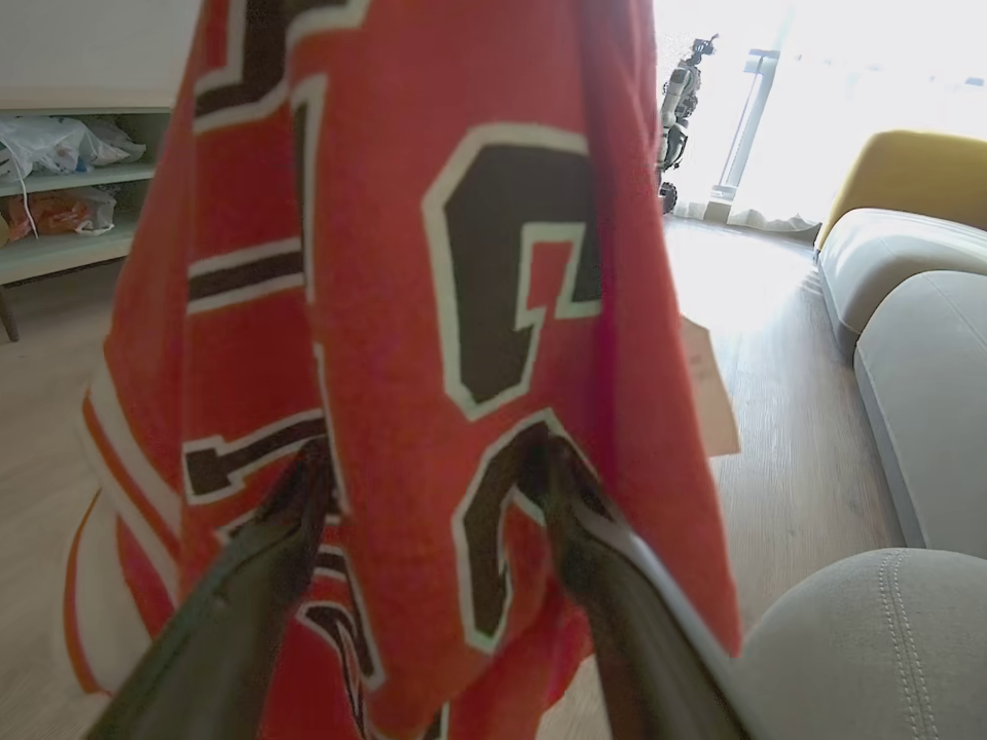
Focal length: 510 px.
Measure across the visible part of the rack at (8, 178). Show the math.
Real size ≈ 57.0 cm
Edge pixels: (8, 90), (8, 336)
Size in the image = 336 − 90 = 246 px
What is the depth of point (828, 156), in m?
3.04
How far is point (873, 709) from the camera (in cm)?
29.8
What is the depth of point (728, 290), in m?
2.10
